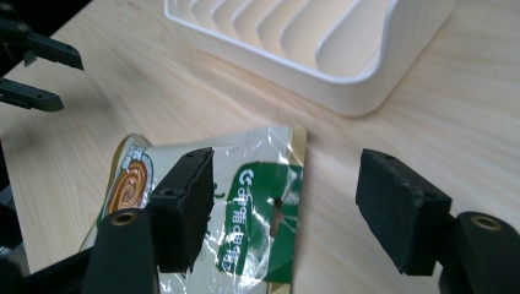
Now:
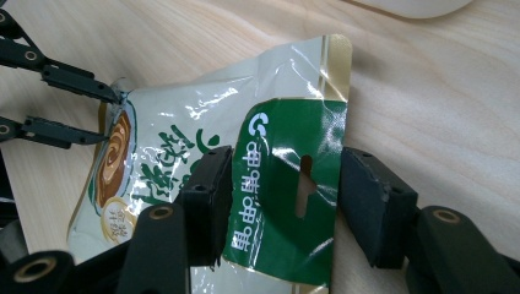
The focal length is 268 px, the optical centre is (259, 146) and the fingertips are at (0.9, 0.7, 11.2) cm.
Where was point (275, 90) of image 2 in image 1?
[258, 155]
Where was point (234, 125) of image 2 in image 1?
[228, 176]
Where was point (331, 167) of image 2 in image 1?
[293, 206]
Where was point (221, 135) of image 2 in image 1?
[218, 183]
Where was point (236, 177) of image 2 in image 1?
[229, 211]
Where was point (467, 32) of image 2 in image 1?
[375, 126]
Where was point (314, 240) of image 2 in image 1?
[282, 254]
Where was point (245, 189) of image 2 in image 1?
[236, 220]
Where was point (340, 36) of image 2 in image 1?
[299, 126]
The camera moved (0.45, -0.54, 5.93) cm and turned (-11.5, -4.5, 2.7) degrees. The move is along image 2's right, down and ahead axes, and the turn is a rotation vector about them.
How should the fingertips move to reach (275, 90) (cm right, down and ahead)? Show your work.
Same point in image 1: (258, 155)
Lens distortion: small
Without the rotation = (258, 155) rotated by (11.5, 4.5, -2.7) degrees = (278, 100)
Parallax in y = 100 - 90 = 10 px
Pixels from centre = 100 - 146 = -46 px
Depth = (focal length * move down - pixels from centre * move ahead) / parallax = (268 * (-0.54) - (-46) * 5.93) / 10 = (-144.72 - (-272.78)) / 10 = 128.06 / 10 = 12.8 cm
Right of the camera = (x - centre x) * depth / focal length = (275 - 259) * 12.8 / 268 = 0.8 cm
Down from the camera = (y - centre y) * depth / focal length = (90 - 146) * 12.8 / 268 = -2.7 cm
Offset = (right, down, depth) - fingertips = (0.8, -2.7, 12.8) - (0.9, 0.7, 11.2) = (-0.1, -3.4, 1.6) cm
If I closed now, would that point be between the fingertips? no
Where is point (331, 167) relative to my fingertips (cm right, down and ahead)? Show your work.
Same point in image 1: (293, 206)
Lens distortion: small
Without the rotation = (293, 206) rotated by (11.5, 4.5, -2.7) degrees = (315, 150)
Parallax in y = 150 - 167 = -17 px
Pixels from centre = 150 - 146 = 4 px
Depth = (focal length * move down - pixels from centre * move ahead) / parallax = (268 * (-0.54) - 4 * 5.93) / (-17) = (-144.72 - 23.72) / (-17) = -168.44 / (-17) = 9.9 cm
Right of the camera = (x - centre x) * depth / focal length = (331 - 259) * 9.9 / 268 = 2.7 cm
Down from the camera = (y - centre y) * depth / focal length = (167 - 146) * 9.9 / 268 = 0.8 cm
Offset = (right, down, depth) - fingertips = (2.7, 0.8, 9.9) - (0.9, 0.7, 11.2) = (1.8, 0.1, -1.3) cm
If I closed now, would that point be between the fingertips? yes
